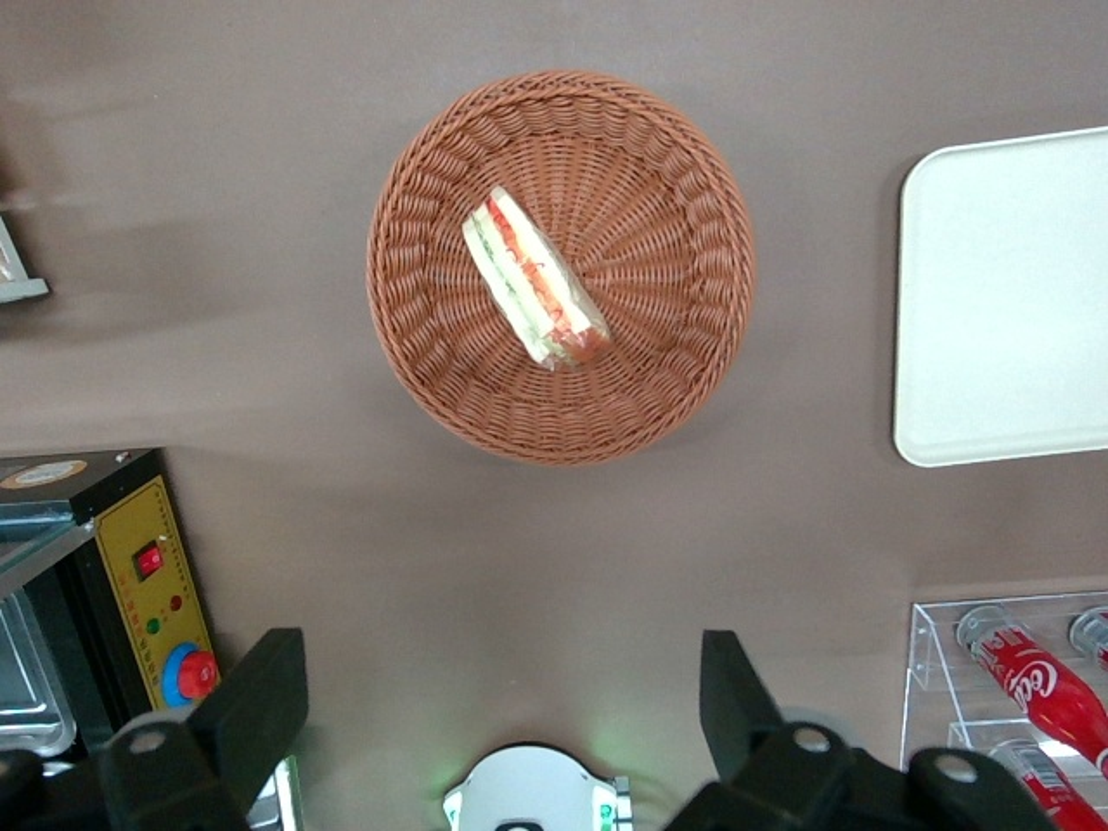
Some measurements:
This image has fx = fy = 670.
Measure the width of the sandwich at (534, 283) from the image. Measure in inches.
I'd say 2.2 in.

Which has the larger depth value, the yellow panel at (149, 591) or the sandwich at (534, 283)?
That's the yellow panel.

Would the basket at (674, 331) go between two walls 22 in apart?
yes

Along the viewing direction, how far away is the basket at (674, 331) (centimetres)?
It's about 55.9 cm away.

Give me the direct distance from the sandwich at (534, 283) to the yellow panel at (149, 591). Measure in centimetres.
About 43.6 cm, straight-line.

